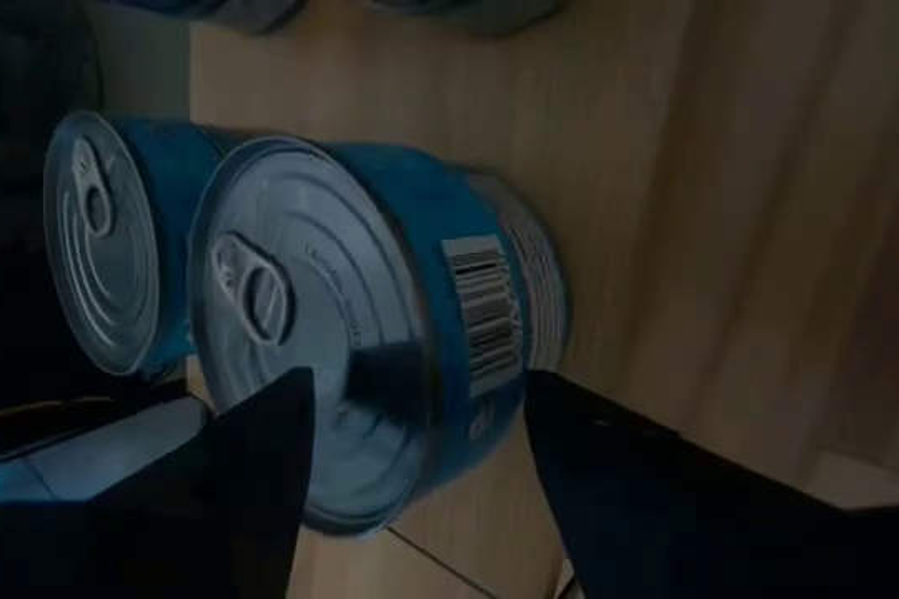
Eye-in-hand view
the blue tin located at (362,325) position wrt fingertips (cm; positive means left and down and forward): (1.4, -1.6, 0.1)
